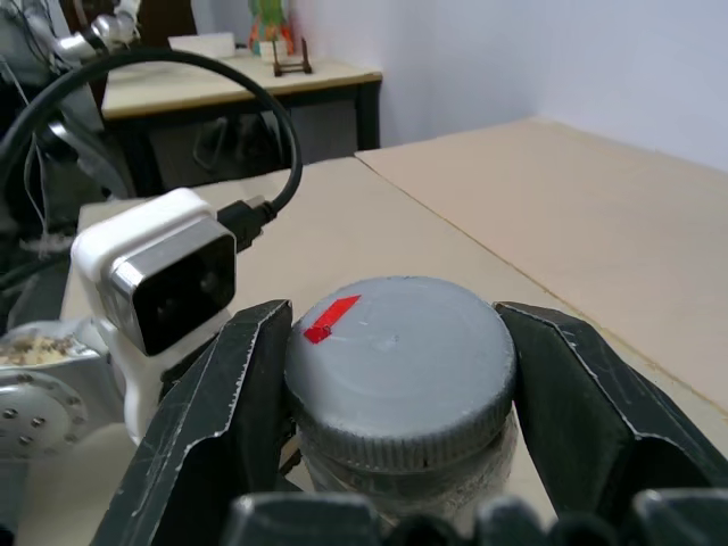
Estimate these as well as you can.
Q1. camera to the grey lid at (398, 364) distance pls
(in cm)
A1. The grey lid at (398, 364) lies at roughly 8.6cm from the camera.

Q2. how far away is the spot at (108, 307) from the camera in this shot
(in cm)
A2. In this image, the depth of the spot at (108, 307) is roughly 14.9cm.

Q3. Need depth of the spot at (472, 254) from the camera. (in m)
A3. Looking through the camera, the spot at (472, 254) is about 0.448m away.

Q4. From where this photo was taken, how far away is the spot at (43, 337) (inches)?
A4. Measured from the camera, the spot at (43, 337) is 8.5in away.

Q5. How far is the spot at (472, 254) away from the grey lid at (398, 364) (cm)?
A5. The spot at (472, 254) and the grey lid at (398, 364) sit about 37.9cm from each other.

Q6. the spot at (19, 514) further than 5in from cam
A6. yes

